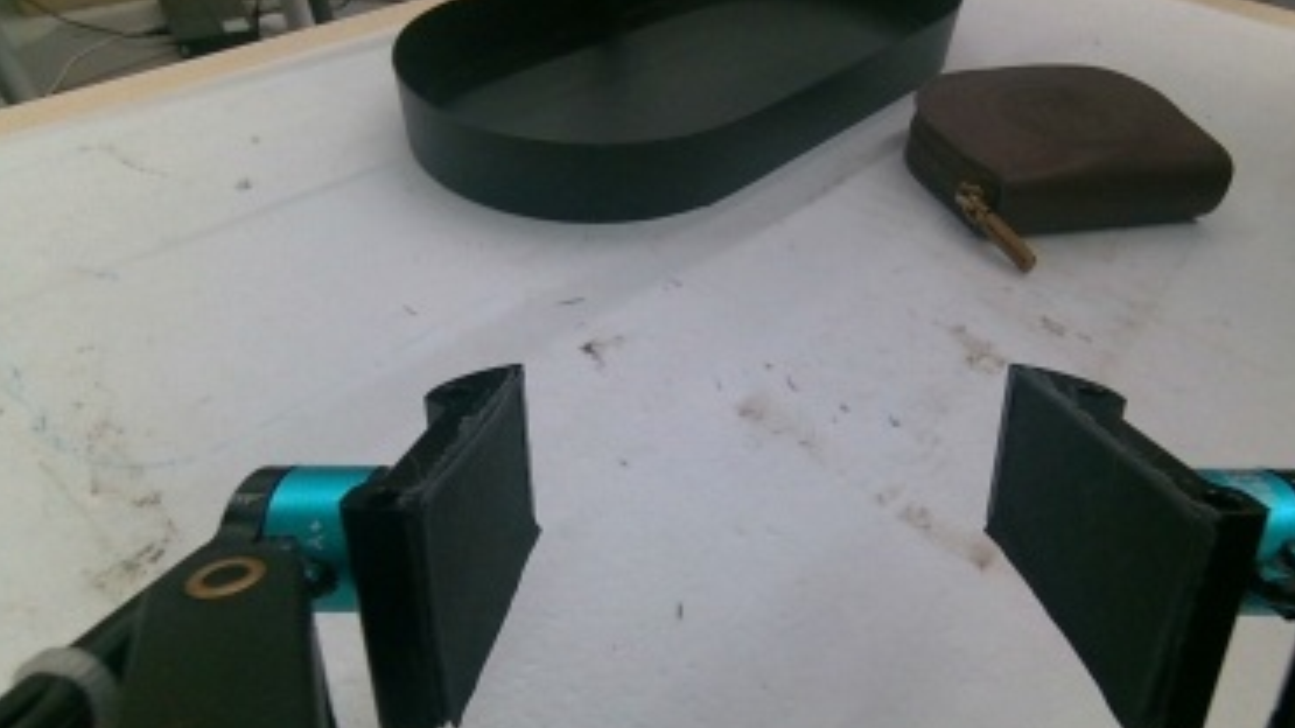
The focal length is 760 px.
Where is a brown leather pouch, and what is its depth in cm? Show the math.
Pixel: (1055, 148)
Edge pixels: (911, 168), (1230, 168)
Apparent size = 1230 − 911 = 319 px
Real size ≈ 11.3 cm
Distance from the camera = focal length × real size ÷ apparent size = 760 × 11.3 ÷ 319 = 26.9 cm
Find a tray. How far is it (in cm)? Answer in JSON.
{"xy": [607, 103], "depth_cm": 33.1}
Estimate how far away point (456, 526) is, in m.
0.080
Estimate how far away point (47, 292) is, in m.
0.228
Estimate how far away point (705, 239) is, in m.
0.265
